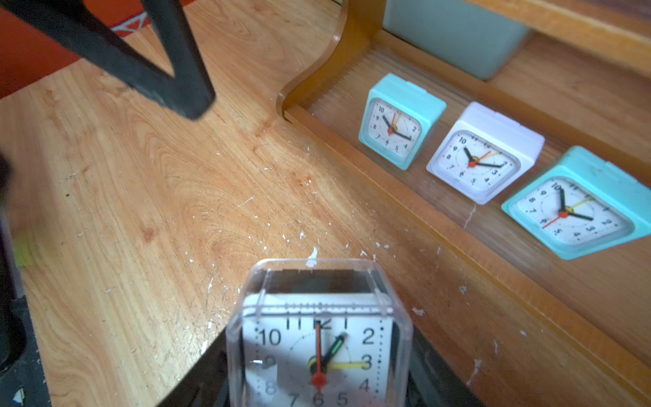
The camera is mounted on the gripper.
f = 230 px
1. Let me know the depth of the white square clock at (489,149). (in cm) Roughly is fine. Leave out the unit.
18
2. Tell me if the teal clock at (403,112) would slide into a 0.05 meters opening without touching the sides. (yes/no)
No
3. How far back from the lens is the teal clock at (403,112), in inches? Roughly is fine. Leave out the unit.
8
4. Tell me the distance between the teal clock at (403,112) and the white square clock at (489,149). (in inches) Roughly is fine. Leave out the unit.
3
